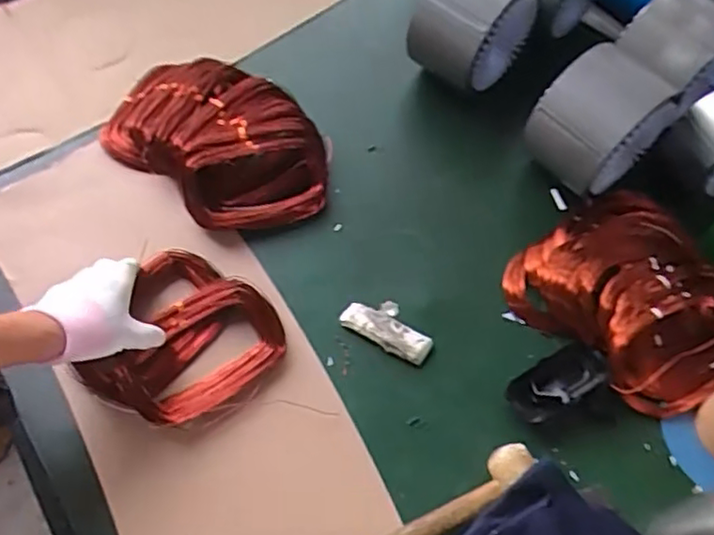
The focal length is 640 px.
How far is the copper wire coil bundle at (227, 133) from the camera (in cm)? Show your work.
Edges: (99, 140), (324, 140)
True span ≈ 28.8 cm
Span in the image = 324 - 99 = 225 px
Distance = focal length × true span / span in the image = 640 × 28.8 / 225 = 81.9 cm
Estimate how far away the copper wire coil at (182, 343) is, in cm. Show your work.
Edges: (241, 279), (142, 417)
True span ≈ 18.6 cm
Span in the image = √((241 - 142)² + (417 - 279)²) = 170 px
Distance = focal length × true span / span in the image = 640 × 18.6 / 170 = 70.0 cm
